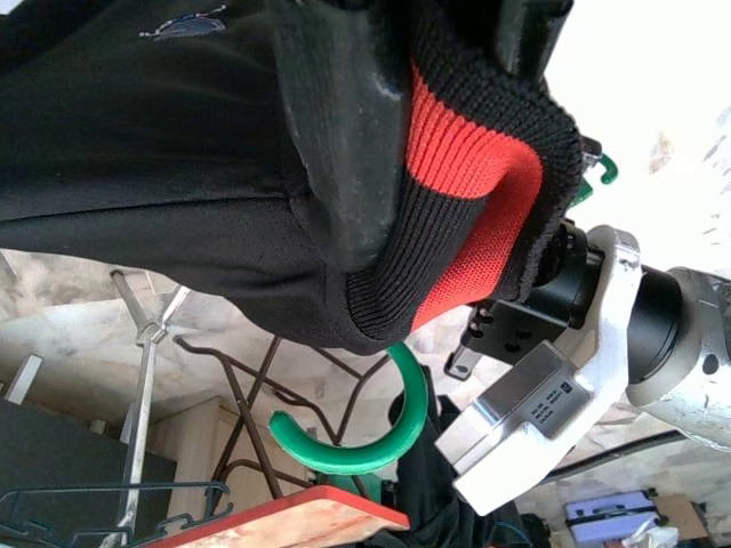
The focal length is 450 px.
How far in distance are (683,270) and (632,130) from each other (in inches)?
37.50

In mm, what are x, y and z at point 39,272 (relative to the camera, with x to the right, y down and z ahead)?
(-804, -25, 1126)

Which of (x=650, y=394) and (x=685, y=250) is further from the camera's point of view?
(x=685, y=250)

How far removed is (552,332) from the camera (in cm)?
19.0

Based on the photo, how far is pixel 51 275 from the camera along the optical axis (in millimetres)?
1134

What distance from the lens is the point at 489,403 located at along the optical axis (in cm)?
14.0

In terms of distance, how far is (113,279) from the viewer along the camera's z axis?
3.660 ft

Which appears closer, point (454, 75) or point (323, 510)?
point (454, 75)

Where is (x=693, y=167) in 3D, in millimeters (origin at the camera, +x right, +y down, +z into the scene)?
(762, -266, 1040)

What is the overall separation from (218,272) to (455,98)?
86 mm

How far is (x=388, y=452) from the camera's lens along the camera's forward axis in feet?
0.458

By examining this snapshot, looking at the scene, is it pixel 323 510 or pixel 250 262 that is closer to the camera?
pixel 250 262

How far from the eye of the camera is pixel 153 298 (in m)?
1.212

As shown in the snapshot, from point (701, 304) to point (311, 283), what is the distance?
161 millimetres

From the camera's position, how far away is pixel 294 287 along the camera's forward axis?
120mm

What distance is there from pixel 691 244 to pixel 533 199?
1414 mm

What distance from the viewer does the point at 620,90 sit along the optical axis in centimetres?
92.7
